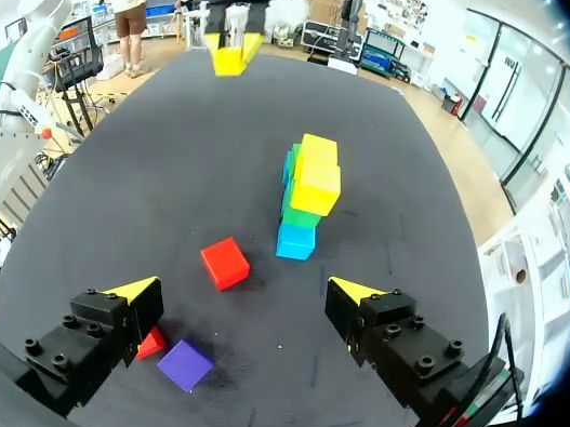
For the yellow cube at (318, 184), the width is 3.3 cm.
